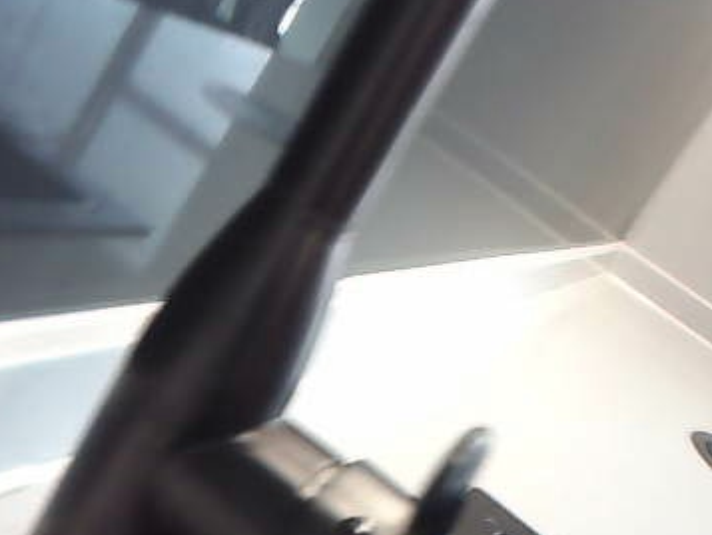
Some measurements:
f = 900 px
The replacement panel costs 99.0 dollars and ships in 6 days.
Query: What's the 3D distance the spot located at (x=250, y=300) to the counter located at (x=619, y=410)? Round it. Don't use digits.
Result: sixty-one centimetres
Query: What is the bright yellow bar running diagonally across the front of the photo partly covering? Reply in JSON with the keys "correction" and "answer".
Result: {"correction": "The diagonal bar is dark, nearly black, not bright yellow.", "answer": "It partly covers the grey wall panel and the white surface behind it."}
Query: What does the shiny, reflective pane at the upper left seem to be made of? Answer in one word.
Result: Glass
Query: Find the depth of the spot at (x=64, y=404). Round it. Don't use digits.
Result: thirty centimetres
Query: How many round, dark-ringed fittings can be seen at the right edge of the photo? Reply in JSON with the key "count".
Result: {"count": 1}
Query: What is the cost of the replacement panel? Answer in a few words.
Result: 99.0 dollars
